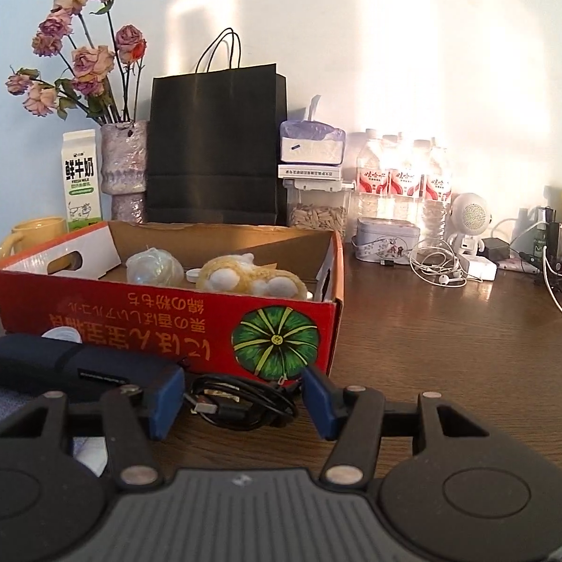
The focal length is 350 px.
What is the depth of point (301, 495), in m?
0.050
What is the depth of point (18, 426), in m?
0.069
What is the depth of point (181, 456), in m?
0.184
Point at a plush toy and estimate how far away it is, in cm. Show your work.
Pixel: (230, 272)
Opposite edges: (200, 269), (299, 279)
Size in the image = sqrt((299 - 200)^2 + (279 - 269)^2) = 100 px
Physical size: about 9.1 cm
Distance from the camera = focal length * physical size / size in the image = 350 * 9.1 / 100 = 31.9 cm
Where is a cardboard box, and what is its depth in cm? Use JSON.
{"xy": [248, 336], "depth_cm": 23.3}
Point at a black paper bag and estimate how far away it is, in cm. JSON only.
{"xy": [214, 145], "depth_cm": 58.5}
